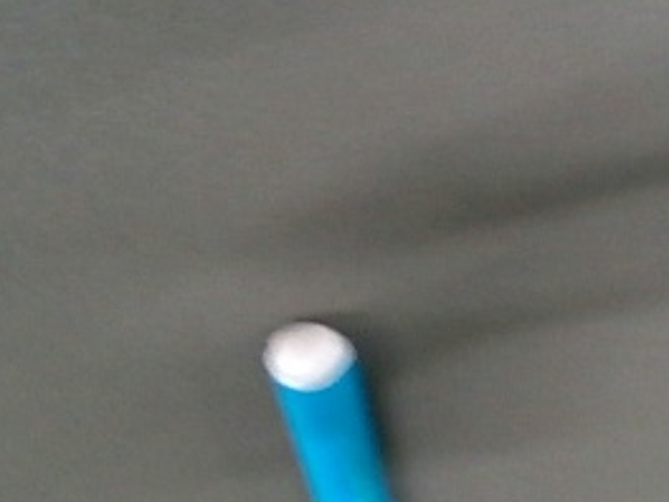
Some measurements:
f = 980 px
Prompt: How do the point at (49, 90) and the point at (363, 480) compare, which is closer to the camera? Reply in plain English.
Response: Looks like the point at (49, 90).

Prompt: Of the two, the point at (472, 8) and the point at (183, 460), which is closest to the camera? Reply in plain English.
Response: The point at (472, 8) is closer.

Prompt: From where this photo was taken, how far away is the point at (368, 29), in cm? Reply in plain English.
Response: Maybe 15.5 cm.

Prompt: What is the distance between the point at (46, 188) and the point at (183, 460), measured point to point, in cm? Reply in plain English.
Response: ~7.3 cm

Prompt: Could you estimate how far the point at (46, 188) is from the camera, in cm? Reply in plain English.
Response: Estimated at 17.7 cm.

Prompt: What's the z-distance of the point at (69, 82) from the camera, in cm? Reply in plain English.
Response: Maybe 16.4 cm.

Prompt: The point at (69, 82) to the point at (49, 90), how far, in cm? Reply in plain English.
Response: Looks like 0.4 cm.

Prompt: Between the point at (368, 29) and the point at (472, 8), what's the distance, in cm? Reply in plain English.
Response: Around 1.7 cm.

